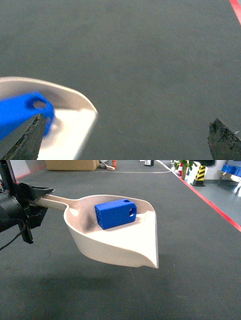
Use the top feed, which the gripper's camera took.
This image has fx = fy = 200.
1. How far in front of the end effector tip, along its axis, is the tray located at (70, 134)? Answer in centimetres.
10.4 centimetres in the pointing direction.
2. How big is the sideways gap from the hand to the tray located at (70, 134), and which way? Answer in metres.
Looks like 0.058 metres to the left.
